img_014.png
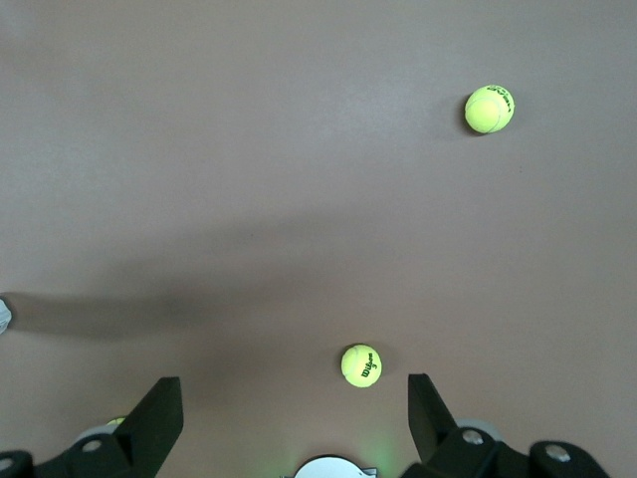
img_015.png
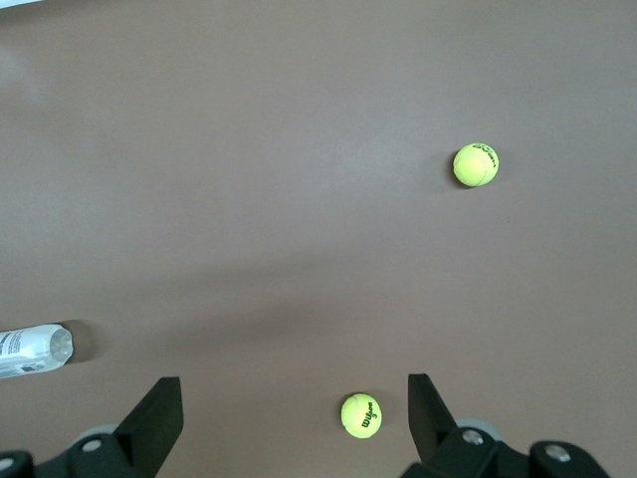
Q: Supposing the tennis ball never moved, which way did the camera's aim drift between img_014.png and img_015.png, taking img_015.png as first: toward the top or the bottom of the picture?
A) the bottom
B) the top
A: A
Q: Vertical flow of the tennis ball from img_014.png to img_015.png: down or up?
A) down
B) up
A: A
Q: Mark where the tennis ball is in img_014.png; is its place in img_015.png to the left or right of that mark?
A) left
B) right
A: A
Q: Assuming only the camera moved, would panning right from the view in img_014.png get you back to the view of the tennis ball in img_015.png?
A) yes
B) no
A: A
